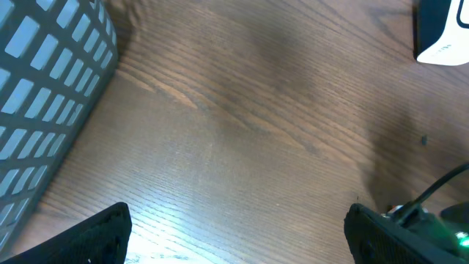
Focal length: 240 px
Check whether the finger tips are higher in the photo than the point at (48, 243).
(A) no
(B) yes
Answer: (B) yes
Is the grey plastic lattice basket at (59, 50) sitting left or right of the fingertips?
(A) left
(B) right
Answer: (A) left
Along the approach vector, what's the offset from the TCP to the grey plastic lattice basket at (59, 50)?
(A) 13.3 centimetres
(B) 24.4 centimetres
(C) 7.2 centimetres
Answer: (A) 13.3 centimetres
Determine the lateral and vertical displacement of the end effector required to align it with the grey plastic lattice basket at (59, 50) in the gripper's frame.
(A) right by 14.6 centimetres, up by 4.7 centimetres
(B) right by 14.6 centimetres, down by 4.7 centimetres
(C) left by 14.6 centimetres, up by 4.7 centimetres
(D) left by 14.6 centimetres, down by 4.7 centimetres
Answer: (C) left by 14.6 centimetres, up by 4.7 centimetres
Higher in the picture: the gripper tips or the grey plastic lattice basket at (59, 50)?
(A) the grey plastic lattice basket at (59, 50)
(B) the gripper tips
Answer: (A) the grey plastic lattice basket at (59, 50)
